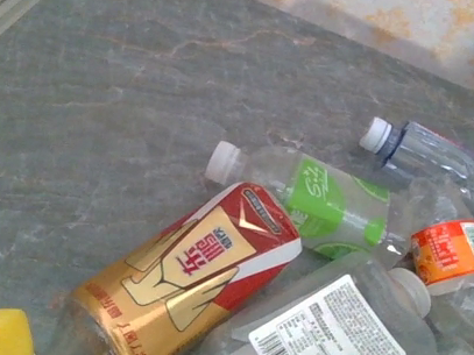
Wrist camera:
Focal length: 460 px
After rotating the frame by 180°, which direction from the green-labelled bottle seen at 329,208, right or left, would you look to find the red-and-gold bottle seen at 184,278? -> right
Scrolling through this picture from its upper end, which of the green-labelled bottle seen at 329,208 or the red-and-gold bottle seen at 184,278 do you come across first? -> the green-labelled bottle
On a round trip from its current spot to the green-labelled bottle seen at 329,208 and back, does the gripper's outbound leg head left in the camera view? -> no
